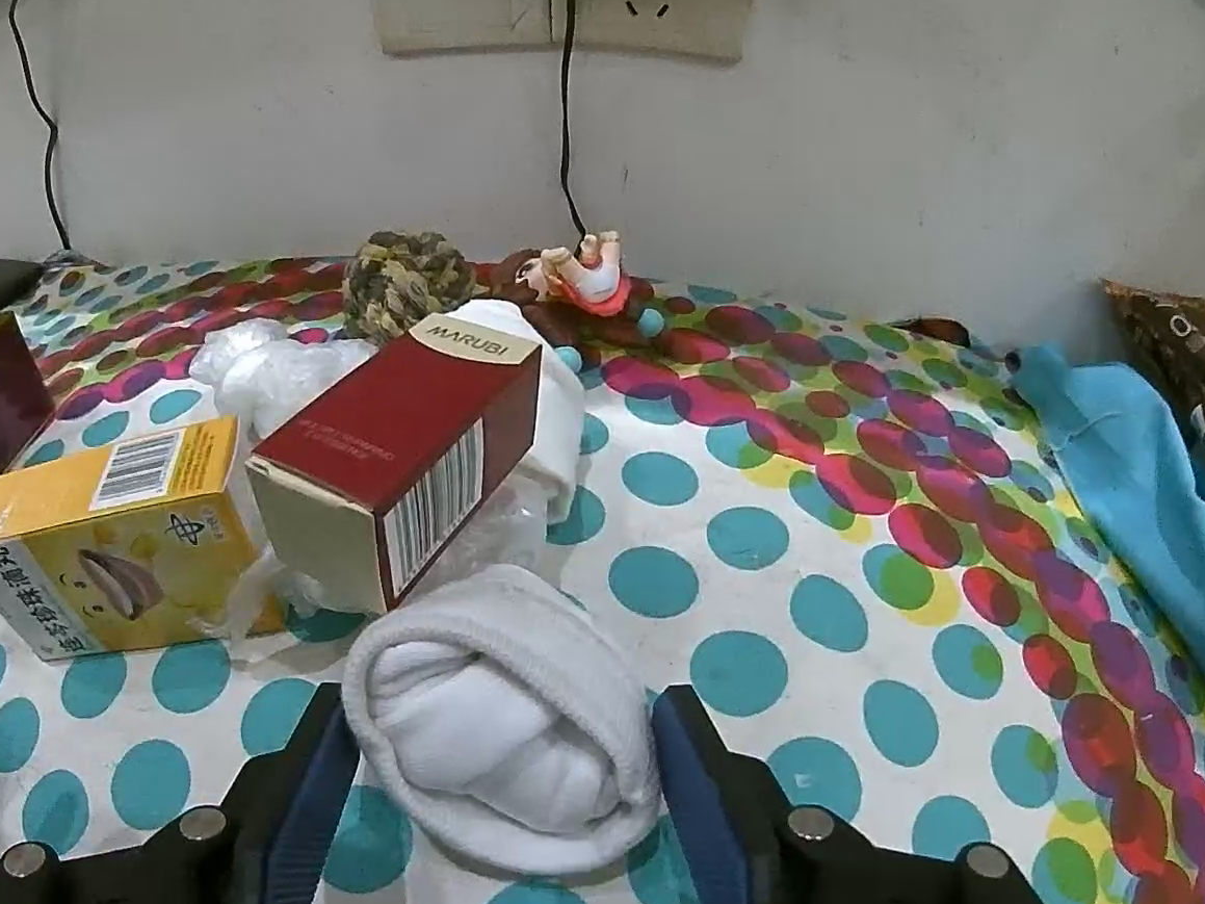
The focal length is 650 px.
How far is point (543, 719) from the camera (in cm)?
10.5
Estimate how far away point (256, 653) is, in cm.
16.0
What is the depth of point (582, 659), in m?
0.11
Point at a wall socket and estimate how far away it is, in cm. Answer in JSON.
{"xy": [654, 4], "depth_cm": 20.0}
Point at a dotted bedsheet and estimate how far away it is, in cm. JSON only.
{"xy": [821, 520], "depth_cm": 18.1}
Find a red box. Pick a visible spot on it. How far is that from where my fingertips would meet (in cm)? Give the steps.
Where the fingertips would meet: at (512, 713), depth ≈ 12.9 cm
Red box: at (371, 479), depth ≈ 10.6 cm
Forward = object depth - fingertip depth = 10.6 - 12.9 = -2.3 cm
Right of the fingertips ≈ -2.4 cm
Down from the fingertips ≈ -4.6 cm
Distance = √(forward² + right² + down²) = √((-2.3)² + (-2.4)² + (-4.6)²) = 5.7 cm
